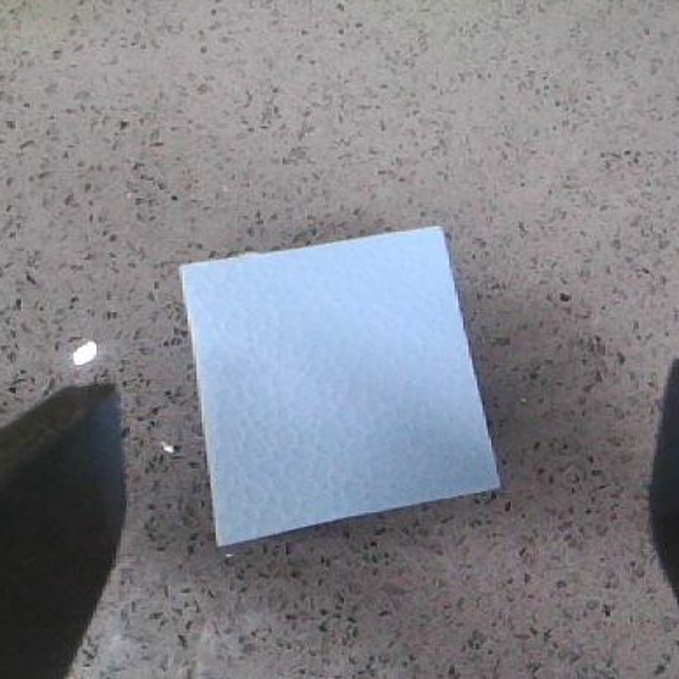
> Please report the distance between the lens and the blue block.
7.2 in
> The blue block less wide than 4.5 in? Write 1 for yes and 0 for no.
1
